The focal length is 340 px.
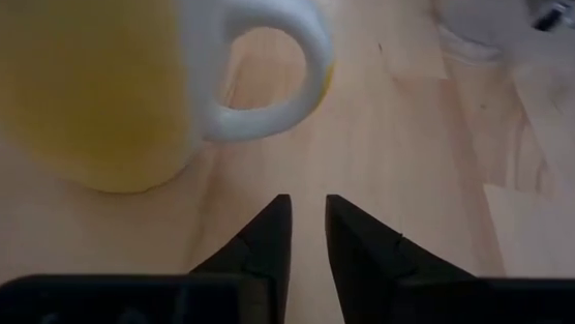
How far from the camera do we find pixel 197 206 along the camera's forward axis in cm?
14.7

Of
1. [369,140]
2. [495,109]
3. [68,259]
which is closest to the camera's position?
[68,259]

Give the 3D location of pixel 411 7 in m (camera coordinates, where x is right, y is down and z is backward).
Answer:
(0.101, -0.127, -0.273)

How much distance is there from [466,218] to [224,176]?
0.402ft

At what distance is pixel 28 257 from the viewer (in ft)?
0.404

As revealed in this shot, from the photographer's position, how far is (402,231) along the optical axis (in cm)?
15.9

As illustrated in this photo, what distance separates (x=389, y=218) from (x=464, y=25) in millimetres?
203

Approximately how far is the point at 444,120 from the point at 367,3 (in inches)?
4.73

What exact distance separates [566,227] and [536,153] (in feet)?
0.158

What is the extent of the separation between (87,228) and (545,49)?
0.348 m

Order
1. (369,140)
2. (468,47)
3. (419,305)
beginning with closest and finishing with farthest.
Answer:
1. (419,305)
2. (369,140)
3. (468,47)

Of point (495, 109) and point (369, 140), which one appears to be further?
point (495, 109)

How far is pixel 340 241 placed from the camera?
0.287ft

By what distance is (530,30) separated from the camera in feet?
0.950

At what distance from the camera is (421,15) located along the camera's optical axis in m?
0.270

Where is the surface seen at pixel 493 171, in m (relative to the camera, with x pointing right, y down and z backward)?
(0.117, 0.005, -0.191)

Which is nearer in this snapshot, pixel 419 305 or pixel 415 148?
pixel 419 305

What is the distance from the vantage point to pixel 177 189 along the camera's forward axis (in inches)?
5.85

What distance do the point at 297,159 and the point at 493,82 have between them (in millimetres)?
167

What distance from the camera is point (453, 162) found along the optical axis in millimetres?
189

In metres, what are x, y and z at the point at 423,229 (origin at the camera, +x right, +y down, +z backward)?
(0.065, 0.032, -0.162)

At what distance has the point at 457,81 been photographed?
0.230 m

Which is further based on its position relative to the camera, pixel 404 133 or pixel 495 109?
pixel 495 109
